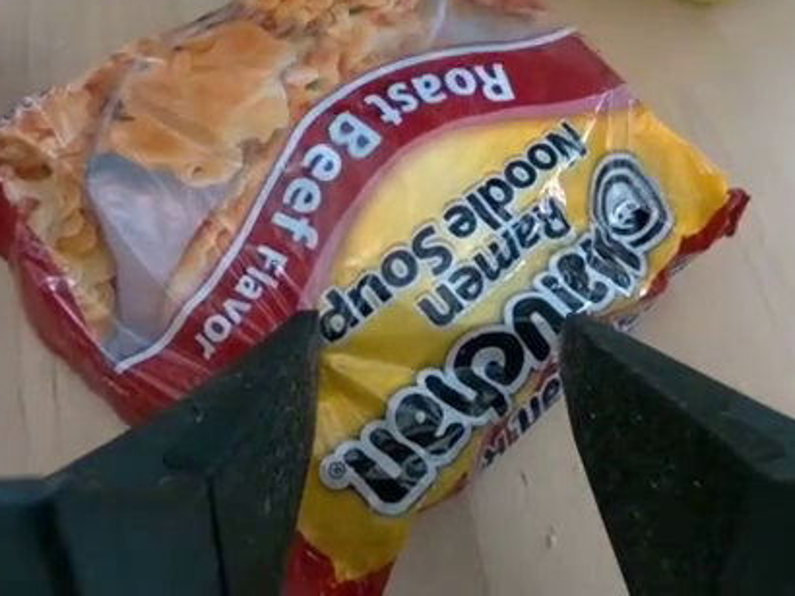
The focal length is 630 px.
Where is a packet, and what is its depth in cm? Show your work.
Location: (369, 152)
Opposite edges: (156, 37), (540, 416)
Span in pixels = √((540 - 156)² + (416 - 37)²) = 540 px
True span ≈ 9.8 cm
Distance from the camera = focal length · true span / span in pixels = 630 · 9.8 / 540 = 11.4 cm
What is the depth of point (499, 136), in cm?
10.8
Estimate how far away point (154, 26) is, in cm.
13.1
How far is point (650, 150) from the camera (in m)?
0.118
